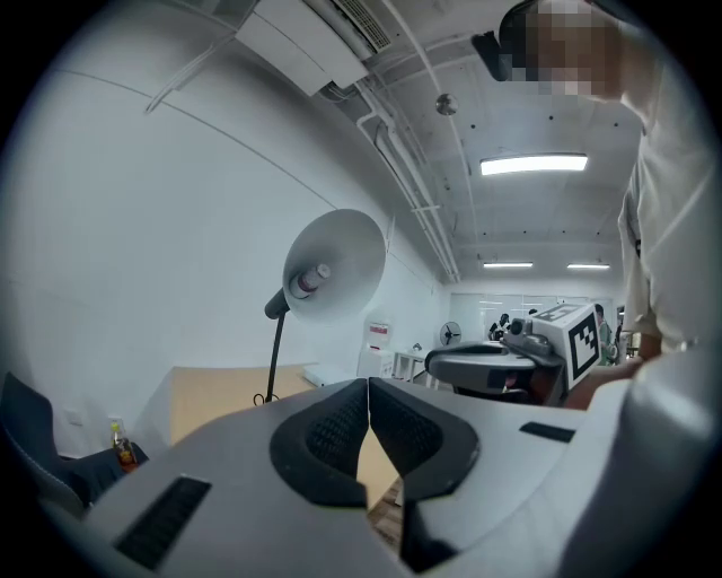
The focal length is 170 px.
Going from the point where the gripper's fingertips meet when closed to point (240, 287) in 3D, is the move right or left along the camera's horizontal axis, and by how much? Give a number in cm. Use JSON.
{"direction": "left", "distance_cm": 73.4}

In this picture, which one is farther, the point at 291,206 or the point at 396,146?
the point at 396,146

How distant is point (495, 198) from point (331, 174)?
3174 mm

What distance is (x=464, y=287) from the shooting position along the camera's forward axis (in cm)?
485.9

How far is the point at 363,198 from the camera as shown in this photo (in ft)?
6.044

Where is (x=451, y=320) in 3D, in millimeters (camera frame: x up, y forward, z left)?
(-924, 4838, -2738)

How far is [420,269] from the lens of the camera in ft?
11.078

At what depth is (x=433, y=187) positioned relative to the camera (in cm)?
206.3

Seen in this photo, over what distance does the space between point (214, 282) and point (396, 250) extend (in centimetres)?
226.3

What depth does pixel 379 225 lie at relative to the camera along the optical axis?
6.961 ft

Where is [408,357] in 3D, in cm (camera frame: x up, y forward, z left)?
(-99.3, 236.6, -68.3)

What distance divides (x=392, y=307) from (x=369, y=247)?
2.212 metres

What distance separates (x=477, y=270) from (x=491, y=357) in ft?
18.960

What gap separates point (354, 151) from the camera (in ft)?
5.583

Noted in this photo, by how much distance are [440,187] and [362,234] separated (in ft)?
11.558

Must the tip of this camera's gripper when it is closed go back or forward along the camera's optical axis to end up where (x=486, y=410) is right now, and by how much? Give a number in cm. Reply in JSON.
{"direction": "back", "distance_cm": 5.1}

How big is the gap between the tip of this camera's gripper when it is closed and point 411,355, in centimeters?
254.5

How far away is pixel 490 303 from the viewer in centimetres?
431.1

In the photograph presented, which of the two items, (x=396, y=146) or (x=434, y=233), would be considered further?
(x=434, y=233)

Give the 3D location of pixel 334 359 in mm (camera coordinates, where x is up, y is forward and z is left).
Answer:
(-655, 1524, 264)

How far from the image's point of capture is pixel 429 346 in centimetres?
406.0

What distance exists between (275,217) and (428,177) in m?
2.049

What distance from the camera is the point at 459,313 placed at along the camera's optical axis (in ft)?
15.579

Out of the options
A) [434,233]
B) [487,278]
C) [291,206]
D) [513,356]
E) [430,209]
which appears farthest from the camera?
[487,278]

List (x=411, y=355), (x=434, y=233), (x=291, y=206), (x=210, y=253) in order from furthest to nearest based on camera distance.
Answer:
(x=434, y=233)
(x=411, y=355)
(x=291, y=206)
(x=210, y=253)

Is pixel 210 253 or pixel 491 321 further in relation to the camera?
pixel 491 321

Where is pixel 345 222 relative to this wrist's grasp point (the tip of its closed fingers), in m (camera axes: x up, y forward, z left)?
(0.138, 0.095, 0.029)
